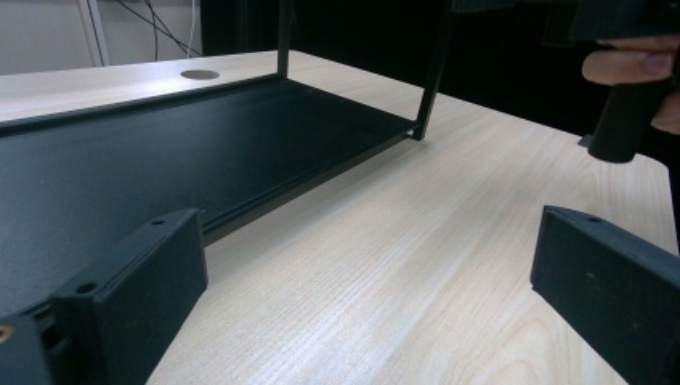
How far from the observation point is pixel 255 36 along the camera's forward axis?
4.823ft

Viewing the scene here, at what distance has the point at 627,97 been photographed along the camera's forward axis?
8.31 inches

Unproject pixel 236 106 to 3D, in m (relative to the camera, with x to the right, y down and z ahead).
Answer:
(-0.101, -0.084, 0.339)

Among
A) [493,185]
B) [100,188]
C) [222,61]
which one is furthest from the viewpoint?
[222,61]

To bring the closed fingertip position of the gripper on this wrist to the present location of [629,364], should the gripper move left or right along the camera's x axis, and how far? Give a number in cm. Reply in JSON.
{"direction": "right", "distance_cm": 4.6}

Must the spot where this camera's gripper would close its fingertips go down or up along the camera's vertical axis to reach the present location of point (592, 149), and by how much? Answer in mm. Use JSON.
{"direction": "up", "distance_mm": 37}

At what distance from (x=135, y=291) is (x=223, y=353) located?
91 millimetres

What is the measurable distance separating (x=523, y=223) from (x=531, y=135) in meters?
0.197

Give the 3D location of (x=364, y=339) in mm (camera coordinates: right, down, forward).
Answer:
(11, 63, 151)

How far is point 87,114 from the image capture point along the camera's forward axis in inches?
10.94

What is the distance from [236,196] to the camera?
0.214 metres

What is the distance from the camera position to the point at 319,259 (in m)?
0.189

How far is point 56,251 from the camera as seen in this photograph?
0.529ft

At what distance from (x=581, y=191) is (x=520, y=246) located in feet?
0.395

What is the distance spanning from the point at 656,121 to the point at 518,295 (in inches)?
6.15

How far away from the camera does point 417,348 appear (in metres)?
0.149

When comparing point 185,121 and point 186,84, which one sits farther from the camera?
point 186,84

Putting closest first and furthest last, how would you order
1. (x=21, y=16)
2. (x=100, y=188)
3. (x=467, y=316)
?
(x=467, y=316) < (x=100, y=188) < (x=21, y=16)

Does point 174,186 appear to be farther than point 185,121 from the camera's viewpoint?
No

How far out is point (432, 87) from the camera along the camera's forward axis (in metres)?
0.316

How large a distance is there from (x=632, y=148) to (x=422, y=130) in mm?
160

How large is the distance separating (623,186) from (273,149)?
1.009 feet

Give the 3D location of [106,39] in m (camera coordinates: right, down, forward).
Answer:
(-0.969, -0.639, 1.434)

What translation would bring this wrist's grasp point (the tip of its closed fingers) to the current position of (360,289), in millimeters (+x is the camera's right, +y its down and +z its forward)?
(0, 41, 61)

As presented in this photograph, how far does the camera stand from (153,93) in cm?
37.9

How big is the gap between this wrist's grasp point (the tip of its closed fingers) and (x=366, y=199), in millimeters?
129

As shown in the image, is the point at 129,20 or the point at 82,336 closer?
the point at 82,336
